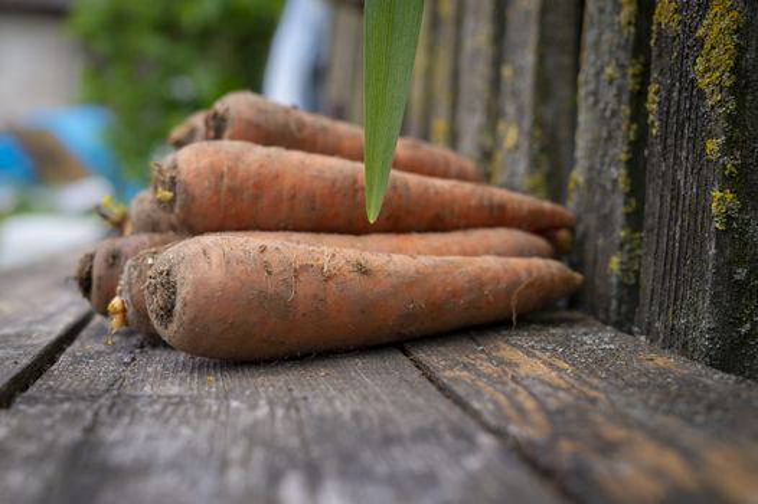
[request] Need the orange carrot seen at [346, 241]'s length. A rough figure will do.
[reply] About 18 centimeters.
